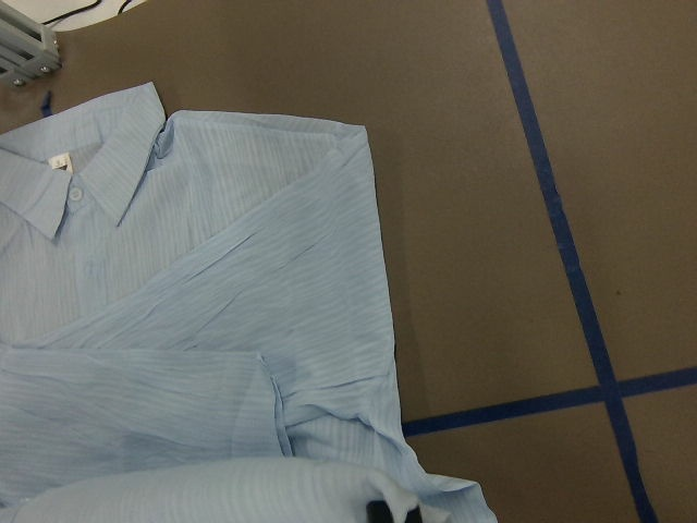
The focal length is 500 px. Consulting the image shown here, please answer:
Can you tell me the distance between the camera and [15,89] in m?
0.48

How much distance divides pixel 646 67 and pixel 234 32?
311 mm

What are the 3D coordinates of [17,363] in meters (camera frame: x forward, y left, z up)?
(0.447, 0.296, -0.092)

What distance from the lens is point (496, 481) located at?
0.32 meters

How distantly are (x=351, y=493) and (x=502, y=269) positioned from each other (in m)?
0.20

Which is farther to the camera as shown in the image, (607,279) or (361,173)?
(361,173)

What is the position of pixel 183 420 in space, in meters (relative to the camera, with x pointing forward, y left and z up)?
(0.385, 0.127, -0.123)

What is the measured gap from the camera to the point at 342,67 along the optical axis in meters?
0.39

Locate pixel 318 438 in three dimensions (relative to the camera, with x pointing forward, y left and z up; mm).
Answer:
(347, 22, -123)

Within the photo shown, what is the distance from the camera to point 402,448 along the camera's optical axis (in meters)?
0.32

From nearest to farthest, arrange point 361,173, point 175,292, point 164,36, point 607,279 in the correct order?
point 607,279 → point 361,173 → point 175,292 → point 164,36

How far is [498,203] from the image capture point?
343 mm

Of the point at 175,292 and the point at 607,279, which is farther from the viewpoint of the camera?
the point at 175,292

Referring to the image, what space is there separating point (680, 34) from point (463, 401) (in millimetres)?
275

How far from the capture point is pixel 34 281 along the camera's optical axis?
454 mm

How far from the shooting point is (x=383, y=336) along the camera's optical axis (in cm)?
34.6

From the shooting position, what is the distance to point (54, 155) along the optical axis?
0.46 meters

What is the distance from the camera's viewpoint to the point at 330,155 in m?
0.38

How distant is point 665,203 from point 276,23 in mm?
317

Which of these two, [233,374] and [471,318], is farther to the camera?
[233,374]

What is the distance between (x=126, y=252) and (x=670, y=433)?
0.42 m

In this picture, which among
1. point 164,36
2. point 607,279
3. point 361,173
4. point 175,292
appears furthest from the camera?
point 164,36

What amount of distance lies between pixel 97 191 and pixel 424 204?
288mm
